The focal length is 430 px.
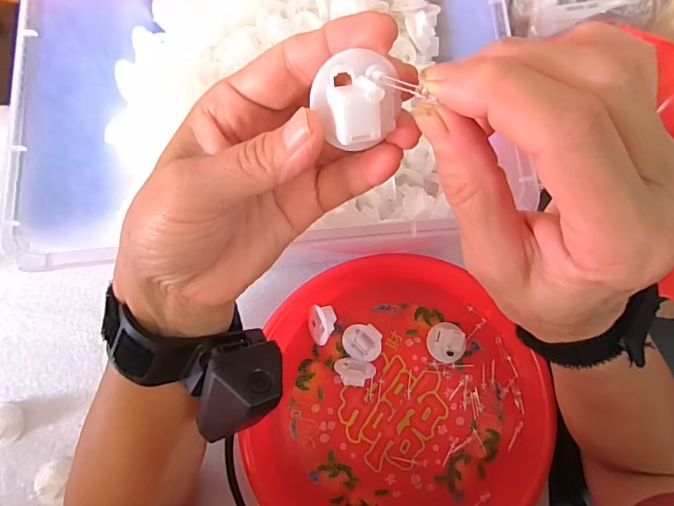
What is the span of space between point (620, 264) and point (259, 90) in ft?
0.458

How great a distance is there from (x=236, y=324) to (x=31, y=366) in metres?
0.258

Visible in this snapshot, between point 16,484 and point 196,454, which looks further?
point 16,484

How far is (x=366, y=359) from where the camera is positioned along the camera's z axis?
13.99 inches

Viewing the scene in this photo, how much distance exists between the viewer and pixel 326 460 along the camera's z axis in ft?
1.147

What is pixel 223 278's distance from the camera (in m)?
0.199

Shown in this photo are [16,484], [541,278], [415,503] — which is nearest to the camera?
[541,278]

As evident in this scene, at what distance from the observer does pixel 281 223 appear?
0.668ft

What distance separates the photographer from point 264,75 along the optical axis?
17.1 cm

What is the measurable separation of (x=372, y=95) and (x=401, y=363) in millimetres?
266

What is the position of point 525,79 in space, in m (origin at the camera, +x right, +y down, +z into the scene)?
(0.049, -0.044, 0.109)

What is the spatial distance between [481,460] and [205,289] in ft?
0.886

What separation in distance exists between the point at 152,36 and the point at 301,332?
0.299 m

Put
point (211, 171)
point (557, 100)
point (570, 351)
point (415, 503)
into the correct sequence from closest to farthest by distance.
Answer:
point (557, 100), point (211, 171), point (570, 351), point (415, 503)

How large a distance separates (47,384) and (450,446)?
0.340 m

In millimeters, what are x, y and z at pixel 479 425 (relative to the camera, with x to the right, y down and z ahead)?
(118, 142, 343)

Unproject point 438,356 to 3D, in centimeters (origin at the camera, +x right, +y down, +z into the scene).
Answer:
(8.6, 8.7, 35.2)

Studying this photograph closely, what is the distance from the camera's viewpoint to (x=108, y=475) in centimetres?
27.6

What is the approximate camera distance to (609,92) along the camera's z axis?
0.109 meters

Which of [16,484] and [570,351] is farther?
[16,484]

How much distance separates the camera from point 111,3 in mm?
374

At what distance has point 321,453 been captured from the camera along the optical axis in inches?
13.83

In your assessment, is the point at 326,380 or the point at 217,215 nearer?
the point at 217,215
